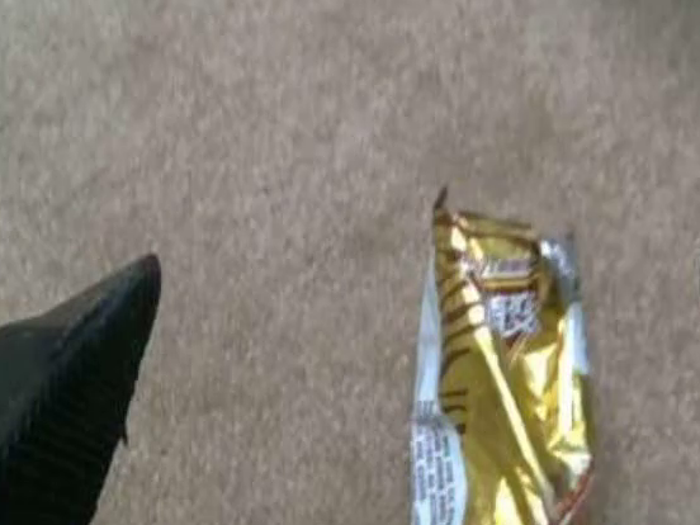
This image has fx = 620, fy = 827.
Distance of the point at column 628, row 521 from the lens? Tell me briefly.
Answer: About 8.4 inches from the camera.
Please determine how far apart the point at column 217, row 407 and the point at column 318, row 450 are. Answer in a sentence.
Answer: It's about 1.6 inches.
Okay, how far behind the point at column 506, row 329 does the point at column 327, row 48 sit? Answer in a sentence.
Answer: That's about 3.0 inches.
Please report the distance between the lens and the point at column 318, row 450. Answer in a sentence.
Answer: I'd say 8.9 inches.
